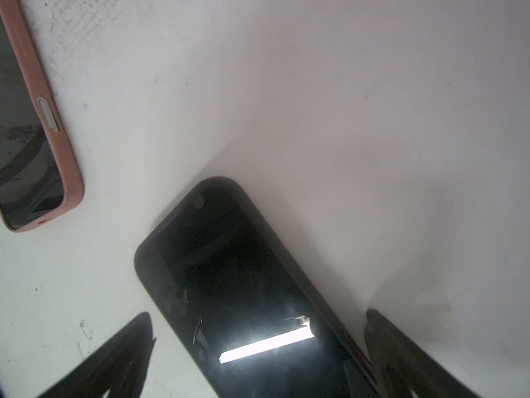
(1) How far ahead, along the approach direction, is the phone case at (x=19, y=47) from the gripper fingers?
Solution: About 0.086 m, forward only.
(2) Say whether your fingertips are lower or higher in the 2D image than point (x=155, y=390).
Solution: The fingertips are higher in the 2D image.
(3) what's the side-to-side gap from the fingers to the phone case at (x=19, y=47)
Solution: Something like 0.136 m to the left.
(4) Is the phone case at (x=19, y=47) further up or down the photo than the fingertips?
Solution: The phone case at (x=19, y=47) is further up in the photo.
